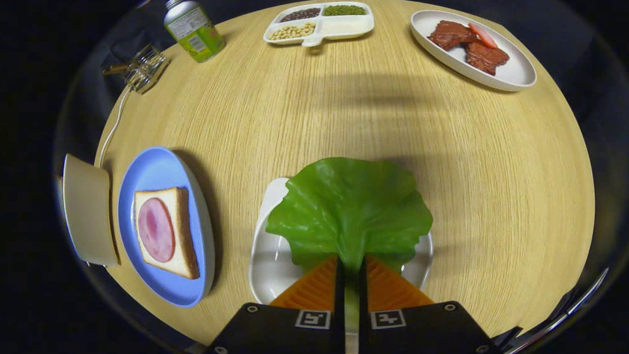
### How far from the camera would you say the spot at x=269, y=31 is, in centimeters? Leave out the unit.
22.9

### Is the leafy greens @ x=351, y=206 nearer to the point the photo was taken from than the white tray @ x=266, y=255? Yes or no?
Yes

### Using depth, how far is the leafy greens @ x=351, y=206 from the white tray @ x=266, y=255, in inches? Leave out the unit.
3.5

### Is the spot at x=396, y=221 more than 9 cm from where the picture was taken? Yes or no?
Yes

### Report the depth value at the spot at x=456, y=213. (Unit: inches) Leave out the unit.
5.5

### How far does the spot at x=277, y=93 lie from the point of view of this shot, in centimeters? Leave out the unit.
20.5

